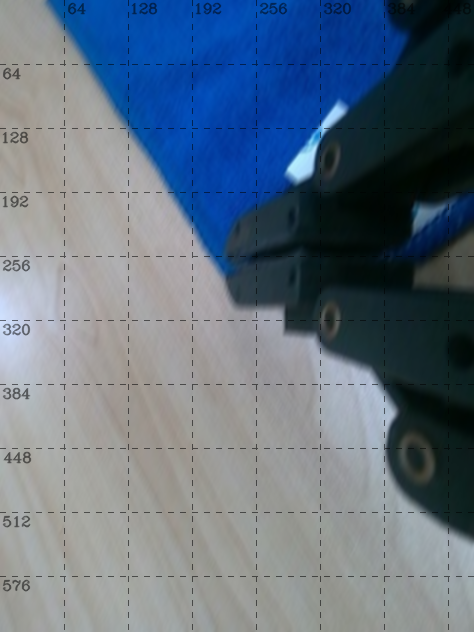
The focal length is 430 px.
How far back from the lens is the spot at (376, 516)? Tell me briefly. Looks like 104 mm.
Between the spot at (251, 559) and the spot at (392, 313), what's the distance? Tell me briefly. They're about 91 mm apart.
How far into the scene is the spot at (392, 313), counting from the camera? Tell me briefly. The depth is 58 mm.
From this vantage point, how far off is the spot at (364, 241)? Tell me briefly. About 79 mm.
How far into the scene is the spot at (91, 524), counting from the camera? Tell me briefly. I'd estimate 141 mm.
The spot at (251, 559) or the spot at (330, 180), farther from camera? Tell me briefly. The farther one is the spot at (251, 559).
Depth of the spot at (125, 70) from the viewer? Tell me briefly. Approximately 129 mm.
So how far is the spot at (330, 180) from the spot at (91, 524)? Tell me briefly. My estimate is 131 mm.
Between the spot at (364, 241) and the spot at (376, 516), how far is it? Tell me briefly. approx 68 mm
